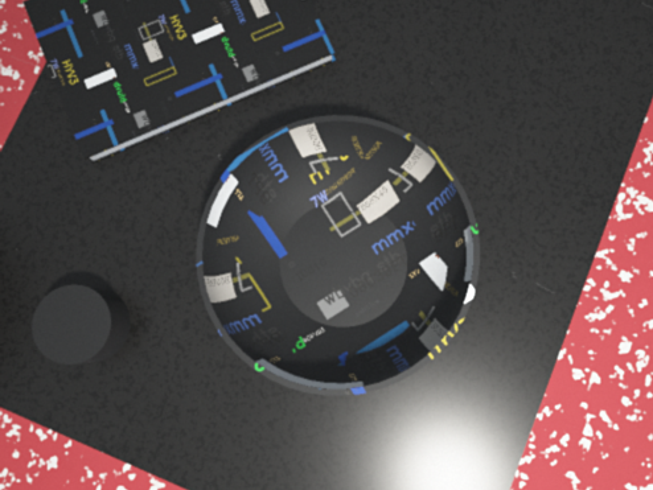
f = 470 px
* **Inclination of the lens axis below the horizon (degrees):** 78
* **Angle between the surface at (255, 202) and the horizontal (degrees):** 52
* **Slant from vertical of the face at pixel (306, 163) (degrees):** 38
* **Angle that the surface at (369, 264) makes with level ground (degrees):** 0
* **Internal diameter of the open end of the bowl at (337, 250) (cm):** 15
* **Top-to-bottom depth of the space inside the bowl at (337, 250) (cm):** 5
